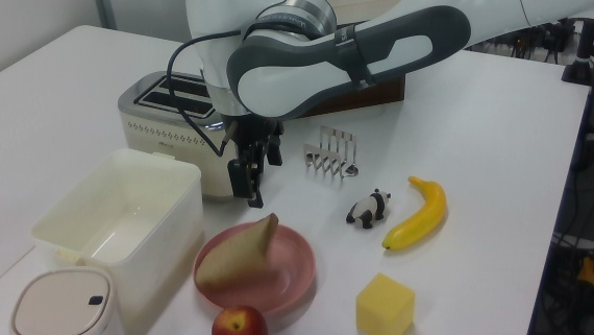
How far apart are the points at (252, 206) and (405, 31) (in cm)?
40.2
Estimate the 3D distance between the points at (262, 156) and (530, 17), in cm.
40.8
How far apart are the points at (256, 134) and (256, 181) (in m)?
0.078
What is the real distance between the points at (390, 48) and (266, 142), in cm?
33.5
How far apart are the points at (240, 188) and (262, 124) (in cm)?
10.3
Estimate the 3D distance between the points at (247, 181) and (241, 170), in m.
0.019
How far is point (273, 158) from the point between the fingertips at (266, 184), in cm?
4.5
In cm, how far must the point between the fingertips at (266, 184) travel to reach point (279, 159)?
4.6
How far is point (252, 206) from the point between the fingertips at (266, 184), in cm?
5.5
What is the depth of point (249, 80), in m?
0.668
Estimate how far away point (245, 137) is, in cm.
85.6
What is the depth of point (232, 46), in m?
0.760
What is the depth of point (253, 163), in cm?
89.3
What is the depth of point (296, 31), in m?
0.691
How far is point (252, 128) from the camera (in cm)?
84.6
